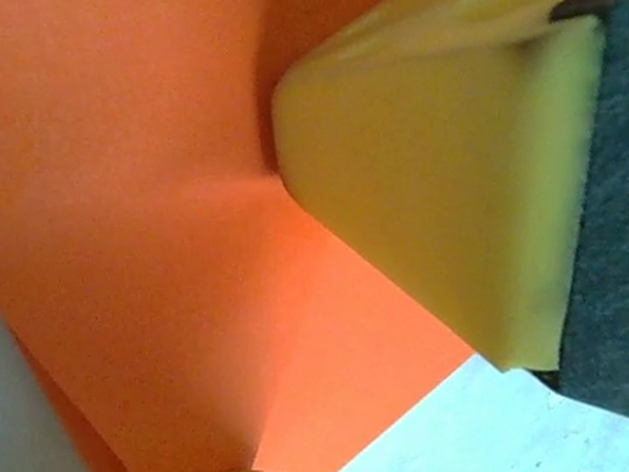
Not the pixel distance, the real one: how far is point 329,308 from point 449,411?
4.4 centimeters
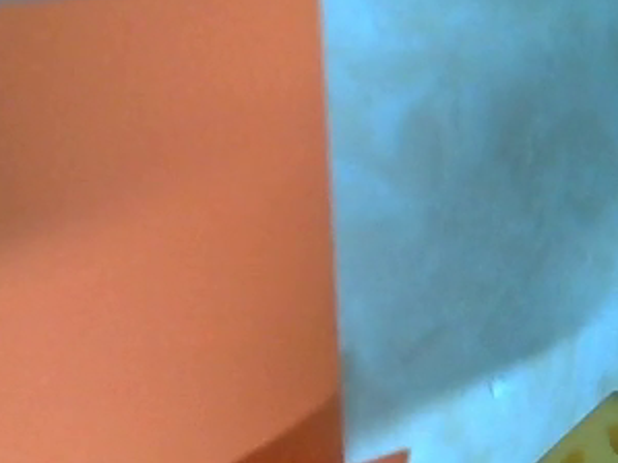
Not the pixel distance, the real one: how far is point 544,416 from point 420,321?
8.9 centimeters
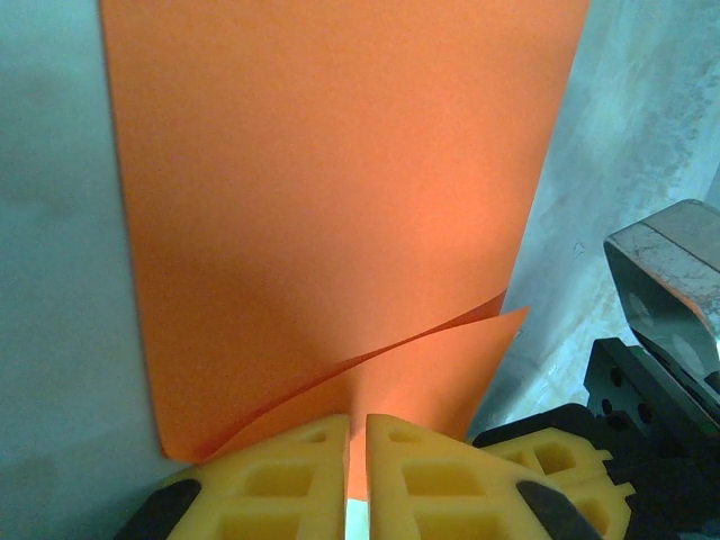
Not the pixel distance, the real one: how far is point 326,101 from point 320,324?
3.7 centimeters
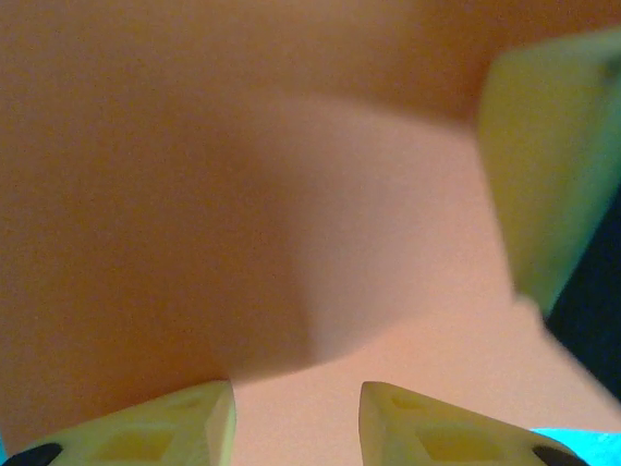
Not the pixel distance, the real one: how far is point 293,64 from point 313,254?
3.6 centimeters
